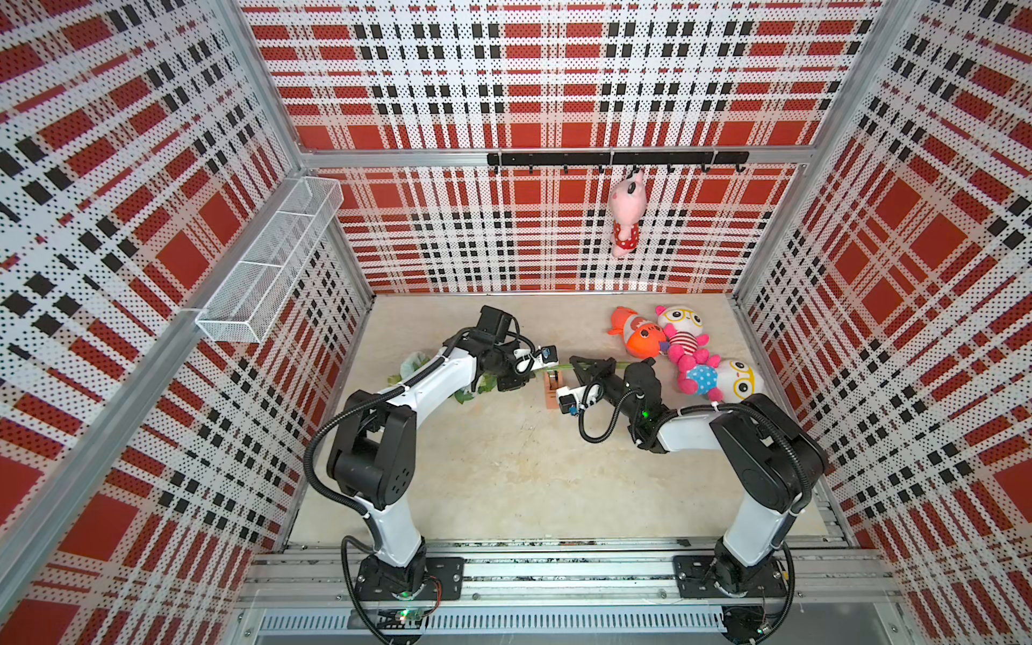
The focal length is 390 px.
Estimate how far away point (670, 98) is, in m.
0.83
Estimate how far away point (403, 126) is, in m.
0.88
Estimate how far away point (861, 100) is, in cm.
80.9
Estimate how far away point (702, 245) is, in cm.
115.2
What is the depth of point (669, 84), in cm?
81.2
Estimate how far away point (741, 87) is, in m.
0.82
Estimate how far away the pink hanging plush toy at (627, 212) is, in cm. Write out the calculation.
Actual span: about 18.0 cm
Opposite edges: (627, 175), (627, 250)
Apparent span = 250 - 175 = 75 px
Distance = focal length * actual span / apparent span = 390 * 18.0 / 75 = 93.6 cm
